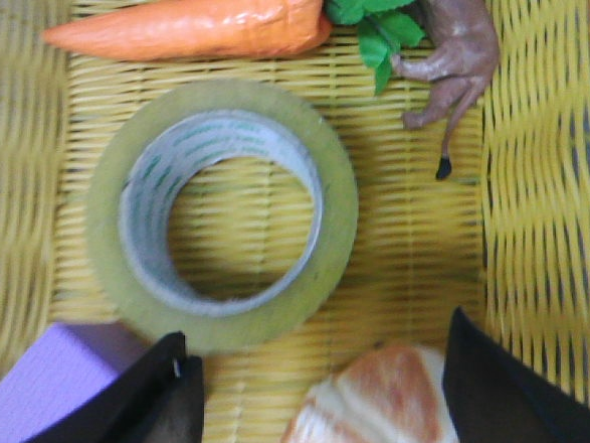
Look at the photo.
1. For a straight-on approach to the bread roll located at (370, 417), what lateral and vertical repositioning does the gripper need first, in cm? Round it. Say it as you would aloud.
two centimetres to the right, then six centimetres down
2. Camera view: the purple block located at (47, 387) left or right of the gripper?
left
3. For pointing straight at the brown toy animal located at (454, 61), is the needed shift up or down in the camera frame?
up
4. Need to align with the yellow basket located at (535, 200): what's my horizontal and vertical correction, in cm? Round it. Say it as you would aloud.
nine centimetres to the right, then one centimetre up
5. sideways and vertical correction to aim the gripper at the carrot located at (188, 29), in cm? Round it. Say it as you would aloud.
six centimetres to the left, then eight centimetres up
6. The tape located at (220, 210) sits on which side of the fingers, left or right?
left
